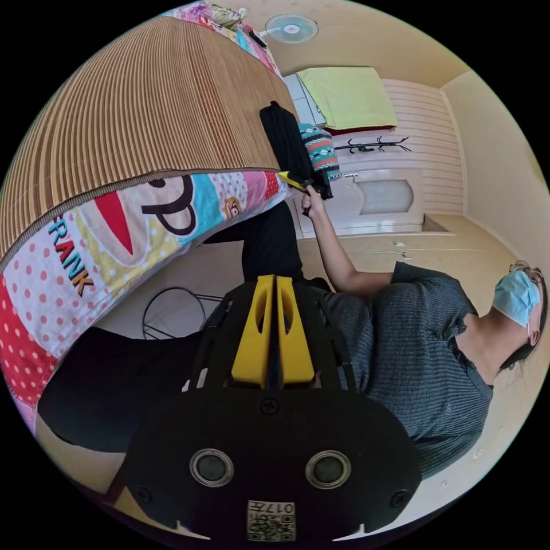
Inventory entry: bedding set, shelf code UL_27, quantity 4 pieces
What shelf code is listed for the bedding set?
UL_27
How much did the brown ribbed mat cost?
Can't tell from the photo
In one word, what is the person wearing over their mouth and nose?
Mask
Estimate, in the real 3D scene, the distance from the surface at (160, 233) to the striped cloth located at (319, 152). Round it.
76 centimetres
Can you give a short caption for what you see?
Person seated beside a colourful bed
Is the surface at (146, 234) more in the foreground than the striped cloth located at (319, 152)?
Yes
